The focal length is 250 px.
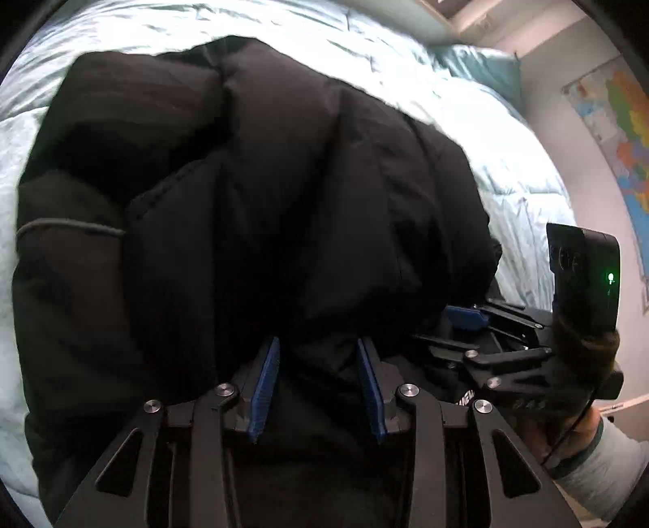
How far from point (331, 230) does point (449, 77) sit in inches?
36.09

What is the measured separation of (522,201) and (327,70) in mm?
522

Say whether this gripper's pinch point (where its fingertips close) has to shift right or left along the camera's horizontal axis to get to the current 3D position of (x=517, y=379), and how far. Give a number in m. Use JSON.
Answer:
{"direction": "right", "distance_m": 0.087}

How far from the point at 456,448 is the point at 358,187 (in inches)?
4.62

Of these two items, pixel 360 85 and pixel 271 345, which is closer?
pixel 271 345

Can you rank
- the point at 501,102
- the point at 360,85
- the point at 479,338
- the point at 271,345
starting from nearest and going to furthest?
the point at 271,345
the point at 479,338
the point at 360,85
the point at 501,102

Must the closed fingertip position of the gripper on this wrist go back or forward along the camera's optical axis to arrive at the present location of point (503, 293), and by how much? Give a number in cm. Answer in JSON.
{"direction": "forward", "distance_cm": 19.0}

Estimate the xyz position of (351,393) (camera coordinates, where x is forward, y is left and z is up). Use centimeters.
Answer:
(10.6, -1.4, -5.4)

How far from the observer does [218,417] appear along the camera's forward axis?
6.2 centimetres

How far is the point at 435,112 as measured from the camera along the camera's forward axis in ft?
1.447

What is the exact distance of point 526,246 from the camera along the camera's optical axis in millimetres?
422

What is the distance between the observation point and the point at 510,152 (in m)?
0.475

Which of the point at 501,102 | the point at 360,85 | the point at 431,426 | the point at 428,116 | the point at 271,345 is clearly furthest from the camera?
the point at 501,102

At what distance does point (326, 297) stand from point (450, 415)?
70 mm

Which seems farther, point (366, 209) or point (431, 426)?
point (366, 209)

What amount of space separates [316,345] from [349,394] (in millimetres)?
28

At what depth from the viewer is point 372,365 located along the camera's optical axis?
3.73 inches

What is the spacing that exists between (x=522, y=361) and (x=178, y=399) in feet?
0.532

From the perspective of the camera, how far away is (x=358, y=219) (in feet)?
0.367

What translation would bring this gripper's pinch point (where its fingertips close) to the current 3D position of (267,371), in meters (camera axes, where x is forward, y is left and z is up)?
(-0.040, 0.020, -0.002)

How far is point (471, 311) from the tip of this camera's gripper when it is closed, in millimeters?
99

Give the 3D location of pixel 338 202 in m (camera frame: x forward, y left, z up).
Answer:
(0.111, -0.008, 0.034)

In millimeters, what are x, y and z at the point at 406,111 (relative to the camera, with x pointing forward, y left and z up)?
(360, -154, 292)

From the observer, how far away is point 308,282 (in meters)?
0.109

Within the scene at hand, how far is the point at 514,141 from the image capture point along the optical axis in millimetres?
482

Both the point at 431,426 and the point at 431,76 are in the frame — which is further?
the point at 431,76

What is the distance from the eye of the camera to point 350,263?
11.0 centimetres
